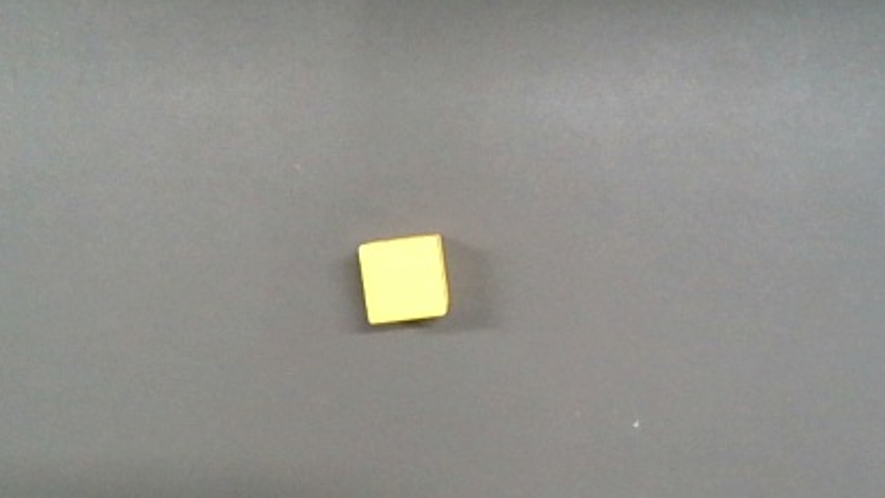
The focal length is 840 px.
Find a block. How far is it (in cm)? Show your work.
Pixel: (405, 267)
Edges: (364, 285), (444, 274)
Size in the image = sqrt((444 - 364)^2 + (285 - 274)^2) = 81 px
Physical size: about 5.1 cm
Distance from the camera = focal length * physical size / size in the image = 840 * 5.1 / 81 = 52.9 cm
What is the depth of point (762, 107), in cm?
55.3
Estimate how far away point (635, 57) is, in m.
0.550
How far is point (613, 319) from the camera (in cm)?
57.9
